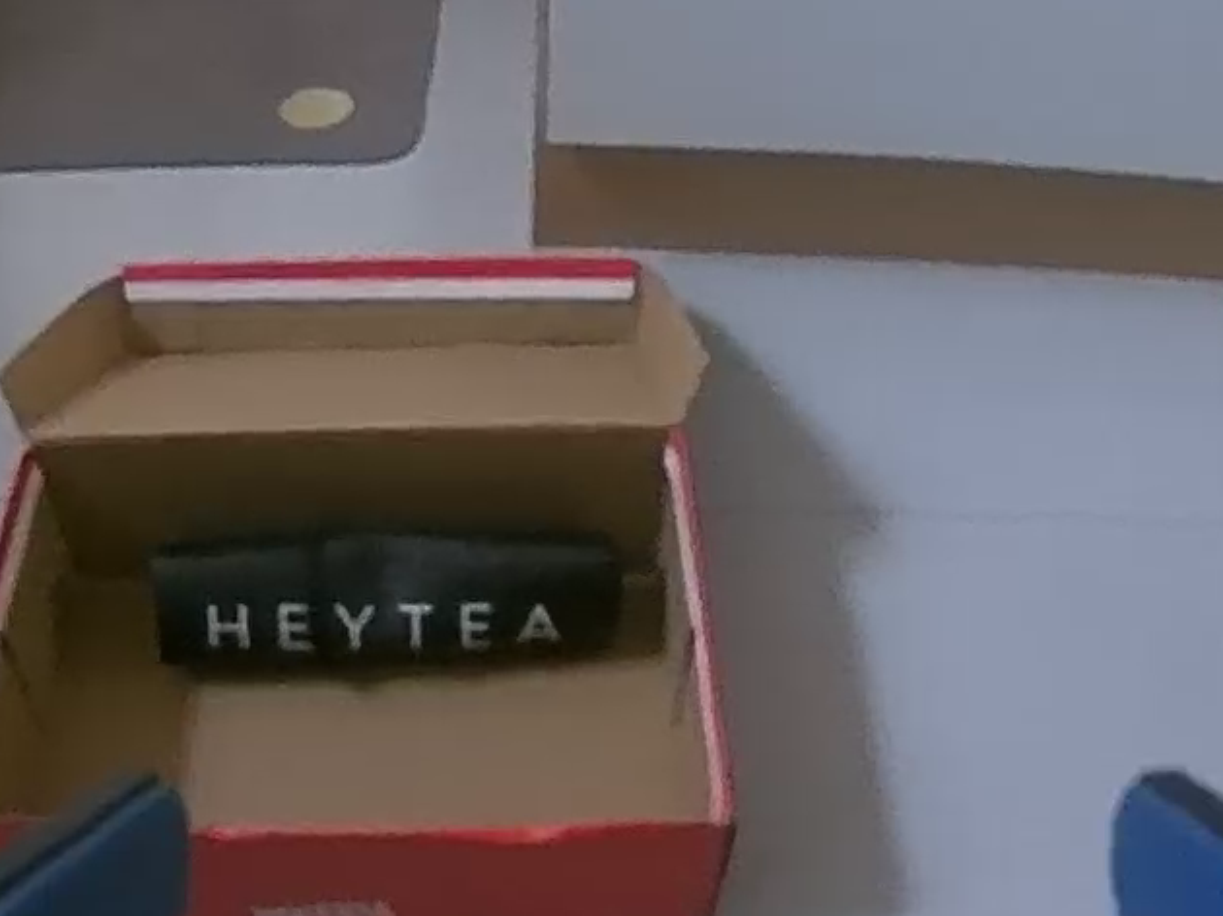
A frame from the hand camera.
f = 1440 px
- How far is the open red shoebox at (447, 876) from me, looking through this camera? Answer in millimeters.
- I'd say 520 mm.
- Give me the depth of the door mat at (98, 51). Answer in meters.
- Estimated at 1.029 m.
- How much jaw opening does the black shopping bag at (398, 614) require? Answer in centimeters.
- About 6.4 cm.
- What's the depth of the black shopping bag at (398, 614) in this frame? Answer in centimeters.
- It's 63.0 cm away.
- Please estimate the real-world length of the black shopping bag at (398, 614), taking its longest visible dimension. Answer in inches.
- I'd put the black shopping bag at (398, 614) at 8.5 in.
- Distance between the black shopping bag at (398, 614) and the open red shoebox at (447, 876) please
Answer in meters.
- Approximately 0.145 m.
